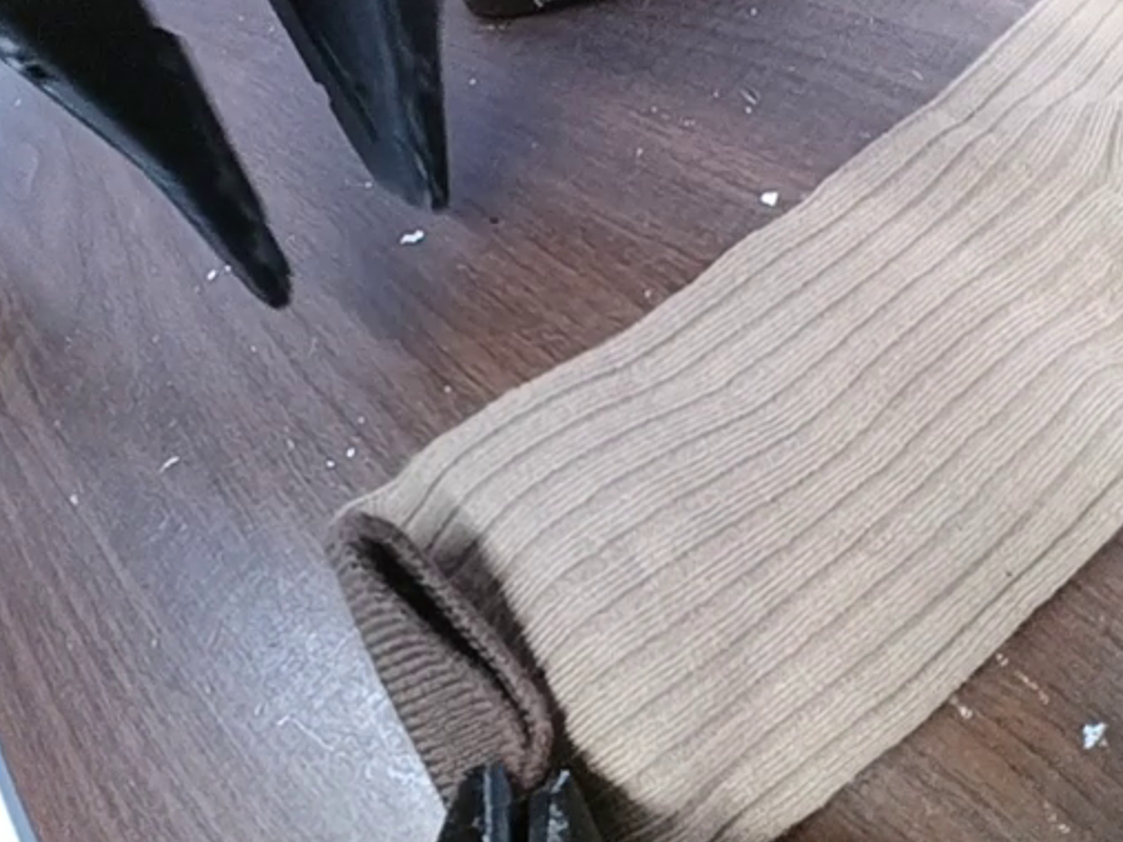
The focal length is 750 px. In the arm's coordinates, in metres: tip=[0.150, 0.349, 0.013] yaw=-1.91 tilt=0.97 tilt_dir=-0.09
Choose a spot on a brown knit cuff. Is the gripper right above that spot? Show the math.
Brown knit cuff: at (470, 705)
Where the gripper would land: (536, 797)
Gap right in the picture ≈ -0.006 m
Gap up in the picture ≈ 0.014 m
Picture right, in the arm's axes = (cos(yaw), sin(yaw)) = (cos(-1.91), sin(-1.91)) = (-0.333, -0.943)
Picture up, in the arm's axes = (-sin(yaw), cos(yaw)) = (0.943, -0.333)
Move = gap right × picture right + gap up × picture up = -0.006 × (-0.333, -0.943) + 0.014 × (0.943, -0.333) = (0.015, 0.001) m
Goal = tip + move = (0.150, 0.349) + (0.015, 0.001) = (0.165, 0.350) m
Length of the move = √(0.015² + 0.001²) = 0.015 m
Lined up (within 0.02 m)? 0.015 < 0.02, so yes
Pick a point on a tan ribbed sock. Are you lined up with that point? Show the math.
Tan ribbed sock: at (723, 550)
Where the gripper would land: (536, 797)
Gap right in the picture ≈ 0.030 m
Gap up in the picture ≈ 0.032 m
Picture right, in the arm's axes = (cos(yaw), sin(yaw)) = (cos(-1.91), sin(-1.91)) = (-0.333, -0.943)
Picture up, in the arm's axes = (-sin(yaw), cos(yaw)) = (0.943, -0.333)
Move = gap right × picture right + gap up × picture up = 0.030 × (-0.333, -0.943) + 0.032 × (0.943, -0.333) = (0.020, -0.039) m
Goal = tip + move = (0.150, 0.349) + (0.020, -0.039) = (0.170, 0.310) m
Length of the move = √(0.020² + (-0.039)²) = 0.044 m
Lined up (within 0.02 m)? 0.044 ≥ 0.02, so no
